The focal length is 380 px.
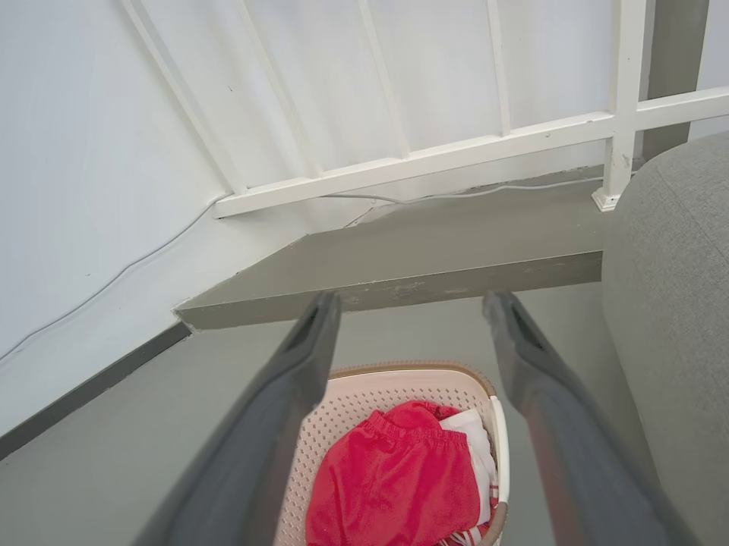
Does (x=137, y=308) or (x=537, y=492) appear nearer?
(x=537, y=492)

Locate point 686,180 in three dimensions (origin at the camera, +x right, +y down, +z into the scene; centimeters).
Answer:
(30.0, -8.6, 31.1)

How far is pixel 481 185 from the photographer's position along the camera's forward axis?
93.2 cm

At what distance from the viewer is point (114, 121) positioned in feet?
2.426

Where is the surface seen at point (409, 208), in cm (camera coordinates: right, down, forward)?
(12.1, -17.0, 97.5)

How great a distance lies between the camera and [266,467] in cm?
6.7

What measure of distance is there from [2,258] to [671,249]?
41.14 inches

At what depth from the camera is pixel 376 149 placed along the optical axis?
32.09 inches

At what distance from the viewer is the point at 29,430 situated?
2.837 feet

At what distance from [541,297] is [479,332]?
138 mm

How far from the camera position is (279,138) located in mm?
910

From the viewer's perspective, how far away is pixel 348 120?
2.598ft

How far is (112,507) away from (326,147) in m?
0.779

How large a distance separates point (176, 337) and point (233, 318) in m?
0.169

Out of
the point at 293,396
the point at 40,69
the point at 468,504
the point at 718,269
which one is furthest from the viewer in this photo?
the point at 40,69

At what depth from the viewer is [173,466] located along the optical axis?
2.177 ft

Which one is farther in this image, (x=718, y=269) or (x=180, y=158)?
(x=180, y=158)

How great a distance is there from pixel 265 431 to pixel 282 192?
31.64 inches

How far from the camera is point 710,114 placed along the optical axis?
565mm

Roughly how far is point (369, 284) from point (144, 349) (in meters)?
0.586

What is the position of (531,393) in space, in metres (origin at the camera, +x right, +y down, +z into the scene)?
(0.037, 0.027, 0.078)

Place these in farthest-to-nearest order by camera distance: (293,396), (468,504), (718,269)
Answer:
(468,504)
(718,269)
(293,396)

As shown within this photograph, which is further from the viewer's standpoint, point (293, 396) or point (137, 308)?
point (137, 308)
